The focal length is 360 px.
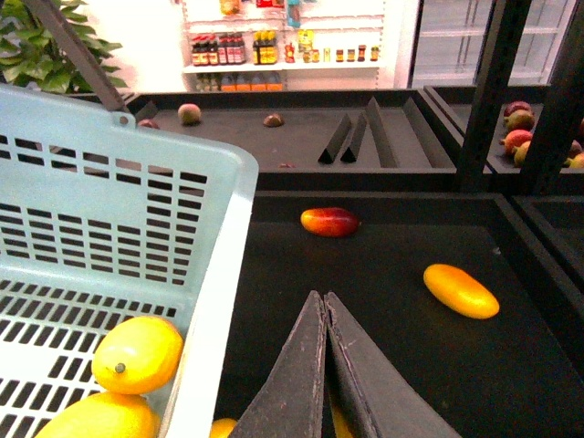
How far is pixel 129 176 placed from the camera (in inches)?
13.75

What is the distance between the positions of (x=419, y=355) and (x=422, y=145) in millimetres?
790

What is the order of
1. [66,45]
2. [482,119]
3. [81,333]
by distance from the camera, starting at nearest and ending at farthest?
[66,45] → [81,333] → [482,119]

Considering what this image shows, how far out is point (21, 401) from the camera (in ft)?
1.027

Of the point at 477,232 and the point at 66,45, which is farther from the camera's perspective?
the point at 477,232

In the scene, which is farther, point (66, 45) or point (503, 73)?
point (503, 73)

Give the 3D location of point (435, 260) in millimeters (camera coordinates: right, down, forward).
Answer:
(285, 74, 722)

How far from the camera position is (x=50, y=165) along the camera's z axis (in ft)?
1.115

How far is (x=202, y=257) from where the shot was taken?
388mm

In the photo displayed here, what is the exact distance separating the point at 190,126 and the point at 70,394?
1211mm

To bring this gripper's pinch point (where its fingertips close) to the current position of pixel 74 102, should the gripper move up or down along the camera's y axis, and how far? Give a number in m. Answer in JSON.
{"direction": "up", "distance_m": 0.128}

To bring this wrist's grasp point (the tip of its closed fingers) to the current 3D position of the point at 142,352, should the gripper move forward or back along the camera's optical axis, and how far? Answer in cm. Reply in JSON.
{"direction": "forward", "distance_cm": 17.1}

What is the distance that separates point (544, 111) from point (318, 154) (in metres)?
0.591

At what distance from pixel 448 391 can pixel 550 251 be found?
1.157 feet

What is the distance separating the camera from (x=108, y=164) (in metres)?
0.337

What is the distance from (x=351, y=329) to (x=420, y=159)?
3.532 ft

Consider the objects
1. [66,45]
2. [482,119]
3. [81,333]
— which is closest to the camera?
[66,45]

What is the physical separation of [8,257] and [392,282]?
1.881 ft

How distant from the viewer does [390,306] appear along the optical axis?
62.2 cm

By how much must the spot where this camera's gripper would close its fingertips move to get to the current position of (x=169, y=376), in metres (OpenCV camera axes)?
(-0.106, 0.100, 0.188)

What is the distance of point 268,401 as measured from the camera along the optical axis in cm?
6.2

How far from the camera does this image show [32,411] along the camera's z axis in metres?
0.305

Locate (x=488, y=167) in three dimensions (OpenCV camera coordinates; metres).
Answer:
(0.493, -0.140, 0.908)

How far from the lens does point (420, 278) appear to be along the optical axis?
67.8 centimetres

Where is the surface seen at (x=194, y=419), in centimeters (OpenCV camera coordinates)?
(-4.3, 8.6, 15.7)

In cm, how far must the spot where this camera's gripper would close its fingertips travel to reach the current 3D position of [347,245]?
68.0

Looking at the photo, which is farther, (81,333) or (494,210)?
(494,210)
